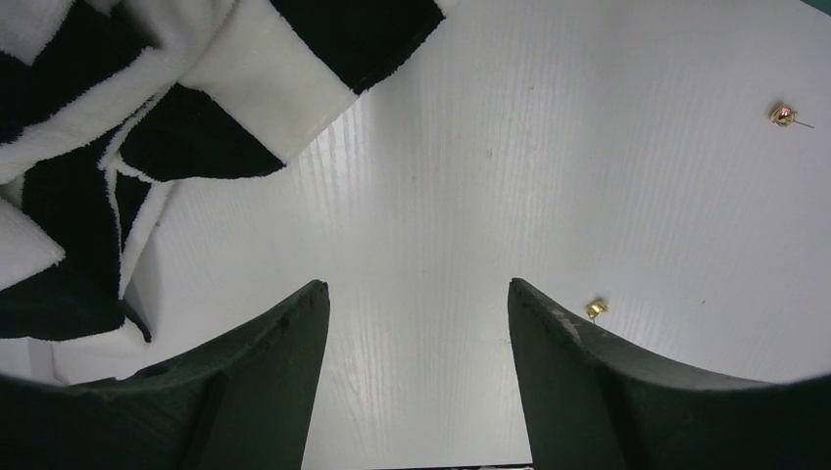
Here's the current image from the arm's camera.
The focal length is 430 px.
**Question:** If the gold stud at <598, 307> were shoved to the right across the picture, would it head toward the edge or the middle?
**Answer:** the edge

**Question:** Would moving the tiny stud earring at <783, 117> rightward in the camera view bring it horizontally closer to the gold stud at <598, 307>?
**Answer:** no

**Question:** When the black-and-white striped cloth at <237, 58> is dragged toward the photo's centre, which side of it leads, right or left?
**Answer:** right

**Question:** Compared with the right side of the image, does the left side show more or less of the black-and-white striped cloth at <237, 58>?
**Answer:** more

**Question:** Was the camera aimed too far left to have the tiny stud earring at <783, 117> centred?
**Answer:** yes

